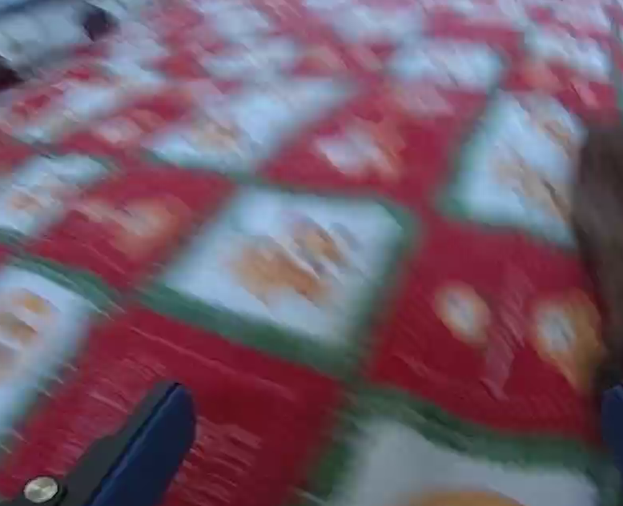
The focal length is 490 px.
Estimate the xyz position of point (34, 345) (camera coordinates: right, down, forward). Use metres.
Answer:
(-0.115, 0.037, 0.176)

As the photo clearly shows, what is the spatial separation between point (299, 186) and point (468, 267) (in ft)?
0.324

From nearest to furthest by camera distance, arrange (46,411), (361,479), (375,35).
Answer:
(361,479)
(46,411)
(375,35)

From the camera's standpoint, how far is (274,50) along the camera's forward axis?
18.64 inches

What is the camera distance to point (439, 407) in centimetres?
14.2

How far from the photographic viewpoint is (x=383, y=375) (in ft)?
0.504

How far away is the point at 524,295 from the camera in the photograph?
175mm

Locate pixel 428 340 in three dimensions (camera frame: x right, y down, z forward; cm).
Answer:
(3.9, 3.0, 16.3)

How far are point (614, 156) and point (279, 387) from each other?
192 mm

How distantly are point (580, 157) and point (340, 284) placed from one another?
15.2 centimetres

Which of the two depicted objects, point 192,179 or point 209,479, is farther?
point 192,179

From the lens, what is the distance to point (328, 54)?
43.3cm

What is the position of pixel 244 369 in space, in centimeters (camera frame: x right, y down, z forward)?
(-2.3, 3.8, 15.9)

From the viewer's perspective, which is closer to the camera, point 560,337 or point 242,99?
point 560,337

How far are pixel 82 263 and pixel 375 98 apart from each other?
225 mm

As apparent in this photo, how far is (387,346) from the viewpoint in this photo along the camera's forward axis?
0.162 meters

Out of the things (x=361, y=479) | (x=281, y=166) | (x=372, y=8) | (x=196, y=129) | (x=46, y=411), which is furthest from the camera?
(x=372, y=8)

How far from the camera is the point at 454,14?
523 millimetres

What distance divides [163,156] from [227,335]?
0.549ft

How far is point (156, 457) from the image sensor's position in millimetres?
92

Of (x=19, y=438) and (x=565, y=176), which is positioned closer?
(x=19, y=438)

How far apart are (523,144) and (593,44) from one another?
278 mm

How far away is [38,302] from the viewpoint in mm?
197
